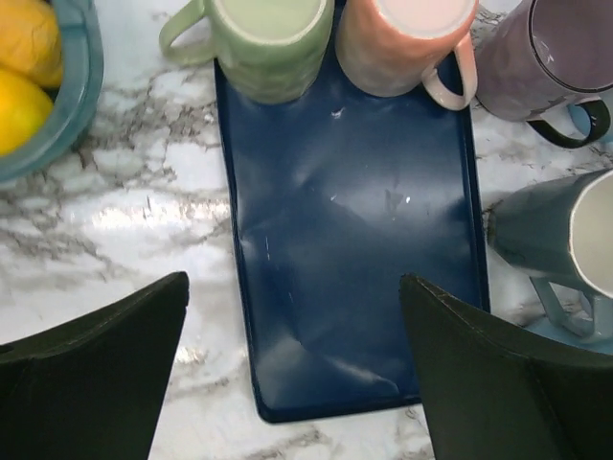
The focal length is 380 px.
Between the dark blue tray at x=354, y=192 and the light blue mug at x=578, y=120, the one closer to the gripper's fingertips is the dark blue tray.
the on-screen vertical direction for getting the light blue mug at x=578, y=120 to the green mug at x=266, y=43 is up
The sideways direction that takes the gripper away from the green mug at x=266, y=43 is right.
